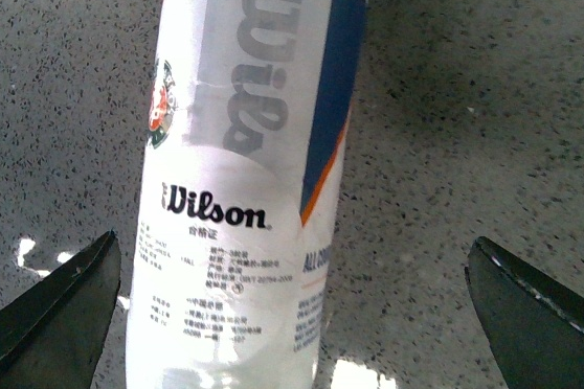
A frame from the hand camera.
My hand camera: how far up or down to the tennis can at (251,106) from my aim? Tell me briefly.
0.021 m up in the tool frame.
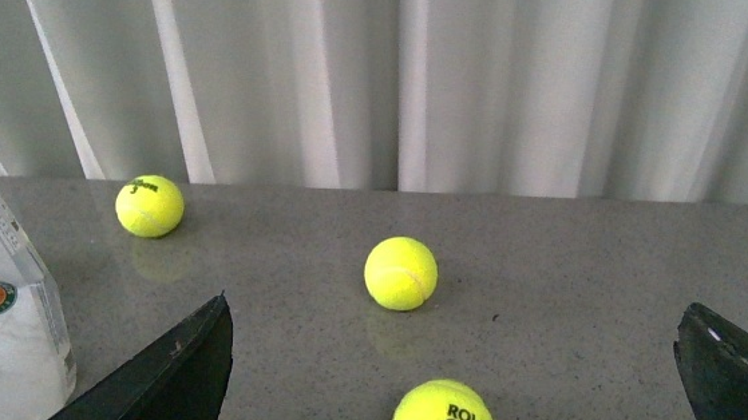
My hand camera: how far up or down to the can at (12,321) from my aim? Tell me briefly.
0.169 m down in the tool frame.
